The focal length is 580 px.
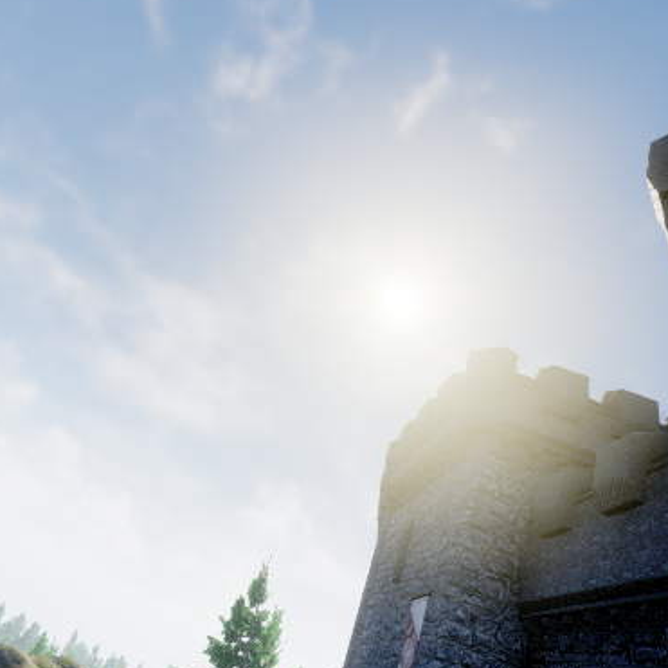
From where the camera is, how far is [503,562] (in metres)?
19.1

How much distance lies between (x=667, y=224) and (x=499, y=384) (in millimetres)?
9096

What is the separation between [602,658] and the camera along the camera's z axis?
14.6m

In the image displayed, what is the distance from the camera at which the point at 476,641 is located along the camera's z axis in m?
17.6

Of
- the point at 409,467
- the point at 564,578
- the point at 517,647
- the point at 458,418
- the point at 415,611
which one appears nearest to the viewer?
the point at 564,578

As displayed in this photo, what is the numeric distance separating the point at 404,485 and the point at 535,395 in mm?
8415

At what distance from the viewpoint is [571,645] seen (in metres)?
15.6

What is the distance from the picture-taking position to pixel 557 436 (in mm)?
21504

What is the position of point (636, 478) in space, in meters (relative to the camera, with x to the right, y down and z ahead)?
(7.33, 3.71, 15.21)

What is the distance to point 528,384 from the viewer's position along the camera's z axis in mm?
22304

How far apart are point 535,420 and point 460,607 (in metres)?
7.24

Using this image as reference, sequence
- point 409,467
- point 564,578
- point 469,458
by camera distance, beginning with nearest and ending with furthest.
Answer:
point 564,578 < point 469,458 < point 409,467

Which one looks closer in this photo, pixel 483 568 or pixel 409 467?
pixel 483 568

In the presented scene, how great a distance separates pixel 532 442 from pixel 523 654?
275 inches

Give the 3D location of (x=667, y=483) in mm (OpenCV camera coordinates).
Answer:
(7654, 3648, 14507)

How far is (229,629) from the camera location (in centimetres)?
3878

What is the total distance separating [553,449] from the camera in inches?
838

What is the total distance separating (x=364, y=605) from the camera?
1767 inches

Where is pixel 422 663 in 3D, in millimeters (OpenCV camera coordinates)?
(2686, 10398, 17611)

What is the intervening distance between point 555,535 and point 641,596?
4415 mm

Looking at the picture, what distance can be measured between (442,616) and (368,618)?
890 cm

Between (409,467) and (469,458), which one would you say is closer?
(469,458)

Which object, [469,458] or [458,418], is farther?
[458,418]
